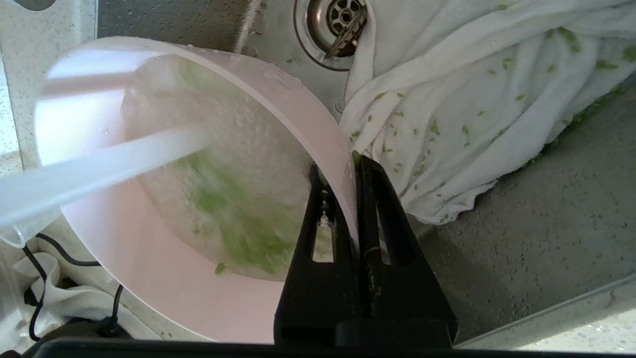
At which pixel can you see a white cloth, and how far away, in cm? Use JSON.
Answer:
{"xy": [472, 100], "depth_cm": 34.2}

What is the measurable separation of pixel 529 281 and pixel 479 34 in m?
0.224

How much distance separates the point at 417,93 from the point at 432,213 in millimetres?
162

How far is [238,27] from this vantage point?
397 mm

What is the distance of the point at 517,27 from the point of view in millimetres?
286

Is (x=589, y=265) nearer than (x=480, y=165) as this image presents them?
Yes

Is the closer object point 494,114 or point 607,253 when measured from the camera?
point 607,253

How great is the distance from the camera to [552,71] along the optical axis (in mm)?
295

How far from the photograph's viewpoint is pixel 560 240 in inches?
9.72

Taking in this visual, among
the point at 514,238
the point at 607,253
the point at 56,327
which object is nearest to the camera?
the point at 607,253

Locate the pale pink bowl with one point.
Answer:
(149, 278)

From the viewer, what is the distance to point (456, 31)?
308 mm

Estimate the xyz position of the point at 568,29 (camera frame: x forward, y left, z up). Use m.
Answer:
(0.275, -0.217, 0.131)

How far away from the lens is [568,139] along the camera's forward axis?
31.7 centimetres

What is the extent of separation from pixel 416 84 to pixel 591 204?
0.647 ft

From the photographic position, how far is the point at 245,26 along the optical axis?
0.400 m

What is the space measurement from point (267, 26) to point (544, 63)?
0.307 meters

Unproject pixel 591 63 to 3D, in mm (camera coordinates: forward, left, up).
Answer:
(282, -242, 104)

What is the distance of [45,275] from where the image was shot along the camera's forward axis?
1.600ft
